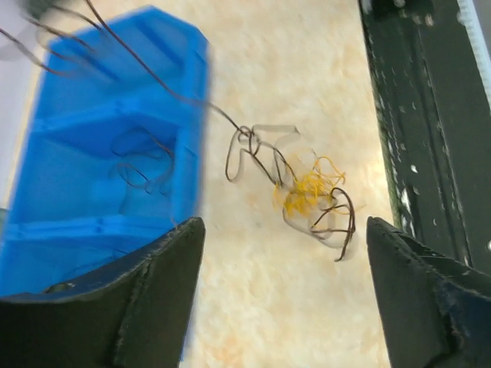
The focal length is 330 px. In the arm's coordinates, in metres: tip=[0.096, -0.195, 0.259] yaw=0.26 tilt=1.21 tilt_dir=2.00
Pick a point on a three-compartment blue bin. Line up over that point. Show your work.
Three-compartment blue bin: pixel (115, 133)
Where the gripper would land: (375, 262)
Offset right in the picture ≈ -0.331 m
Offset up in the picture ≈ 0.180 m
Picture right, in the arm's axes = (cos(yaw), sin(yaw)) = (cos(0.26), sin(0.26)) = (0.966, 0.257)
Picture up, in the arm's axes = (-sin(yaw), cos(yaw)) = (-0.257, 0.966)
Move = offset right * picture right + offset up * picture up = -0.331 * (0.966, 0.257) + 0.180 * (-0.257, 0.966) = (-0.366, 0.089) m
New position = tip + move = (0.096, -0.195) + (-0.366, 0.089) = (-0.270, -0.106) m
Length of the move = sqrt((-0.366)^2 + 0.089^2) = 0.377 m
Already lined up (within 0.02 m)? 0.377 >= 0.02, so no
